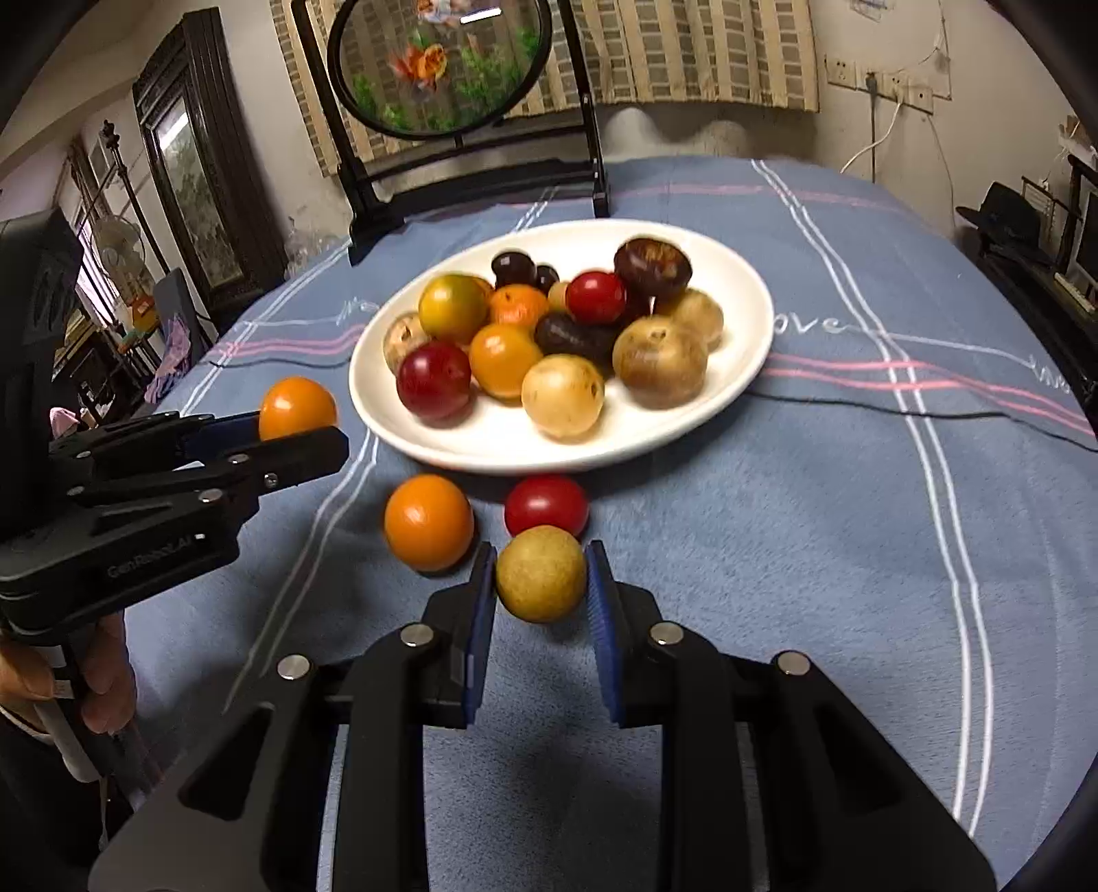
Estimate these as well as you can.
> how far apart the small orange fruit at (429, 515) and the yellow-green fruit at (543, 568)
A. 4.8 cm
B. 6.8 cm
B. 6.8 cm
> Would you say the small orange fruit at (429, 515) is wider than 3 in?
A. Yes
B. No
B. No
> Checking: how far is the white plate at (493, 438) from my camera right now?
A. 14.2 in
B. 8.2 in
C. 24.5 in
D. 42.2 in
B. 8.2 in
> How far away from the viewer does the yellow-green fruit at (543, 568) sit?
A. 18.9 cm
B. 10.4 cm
B. 10.4 cm
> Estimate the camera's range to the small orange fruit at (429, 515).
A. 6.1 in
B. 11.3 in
A. 6.1 in
